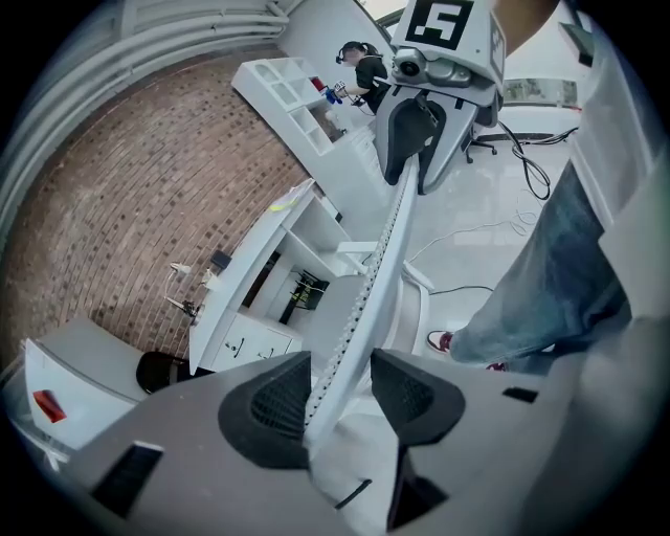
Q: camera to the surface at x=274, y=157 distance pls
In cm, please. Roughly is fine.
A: About 128 centimeters.
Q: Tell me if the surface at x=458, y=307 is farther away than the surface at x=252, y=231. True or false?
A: false
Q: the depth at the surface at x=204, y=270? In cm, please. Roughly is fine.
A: 95 centimeters.
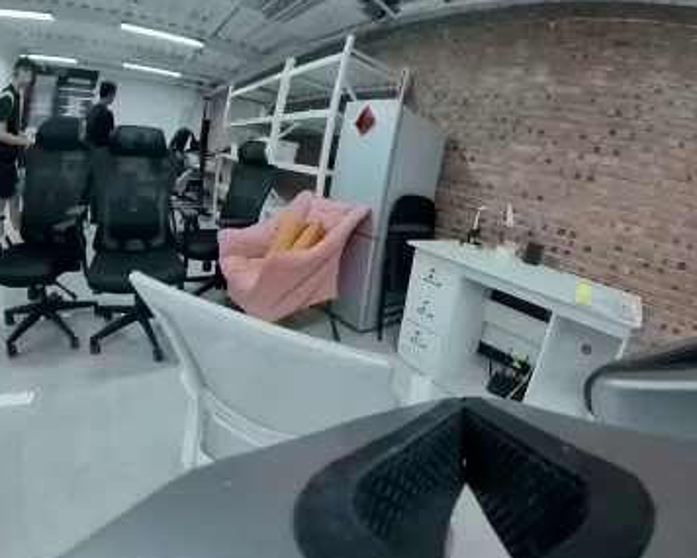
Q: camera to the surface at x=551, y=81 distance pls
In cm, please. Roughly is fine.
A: About 128 centimeters.
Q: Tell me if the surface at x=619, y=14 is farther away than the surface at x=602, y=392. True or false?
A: true
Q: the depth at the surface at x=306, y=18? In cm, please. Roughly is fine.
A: 264 centimeters.
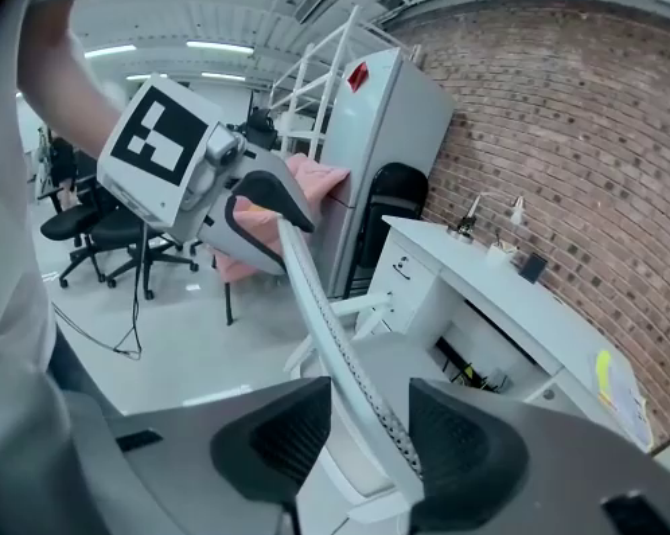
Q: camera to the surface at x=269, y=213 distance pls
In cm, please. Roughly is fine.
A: About 97 centimeters.
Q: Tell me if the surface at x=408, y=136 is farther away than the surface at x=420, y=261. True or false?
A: true
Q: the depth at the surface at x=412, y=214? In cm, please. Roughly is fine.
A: 125 centimeters.
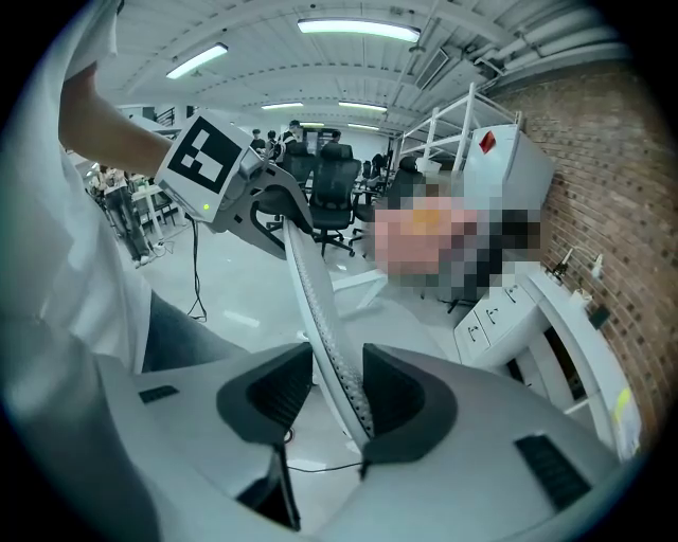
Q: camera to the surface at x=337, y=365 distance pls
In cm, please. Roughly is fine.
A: About 9 centimeters.
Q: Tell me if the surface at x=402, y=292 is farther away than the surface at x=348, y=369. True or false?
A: true
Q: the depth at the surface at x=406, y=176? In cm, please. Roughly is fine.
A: 167 centimeters.
